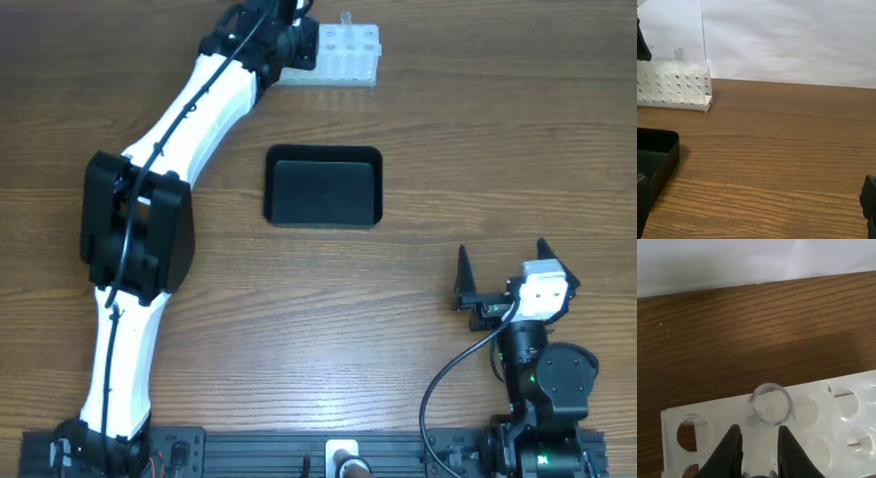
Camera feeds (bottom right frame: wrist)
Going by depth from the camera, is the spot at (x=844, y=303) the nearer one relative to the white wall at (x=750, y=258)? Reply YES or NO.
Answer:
NO
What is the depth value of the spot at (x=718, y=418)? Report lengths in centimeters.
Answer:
about 12.8 cm
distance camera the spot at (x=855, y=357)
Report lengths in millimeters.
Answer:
about 234 mm
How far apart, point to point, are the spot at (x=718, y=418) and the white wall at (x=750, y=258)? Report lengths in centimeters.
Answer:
about 16.9 cm
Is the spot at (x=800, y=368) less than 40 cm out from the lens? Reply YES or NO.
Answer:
YES
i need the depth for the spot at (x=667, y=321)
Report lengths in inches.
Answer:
about 9.2 in
